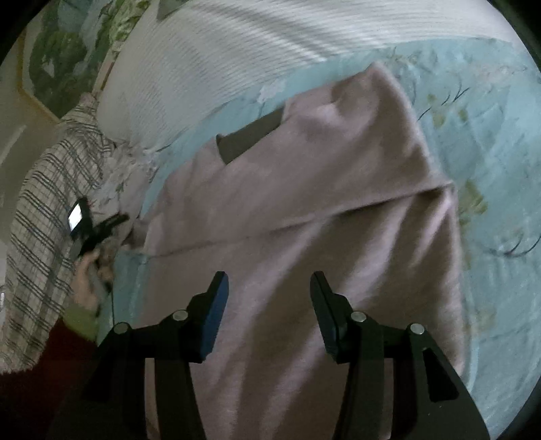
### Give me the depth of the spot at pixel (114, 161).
23.9 in

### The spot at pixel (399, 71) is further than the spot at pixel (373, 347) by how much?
5.0 in

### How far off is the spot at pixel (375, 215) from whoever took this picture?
5.9 in

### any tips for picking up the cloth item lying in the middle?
pinch an edge and lift gently

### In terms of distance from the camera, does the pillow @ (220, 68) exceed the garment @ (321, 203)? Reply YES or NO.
YES

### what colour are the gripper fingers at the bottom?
black

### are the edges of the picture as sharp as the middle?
no, the edges are blurrier

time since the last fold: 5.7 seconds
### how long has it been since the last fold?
it's been 5.7 seconds since the last fold.

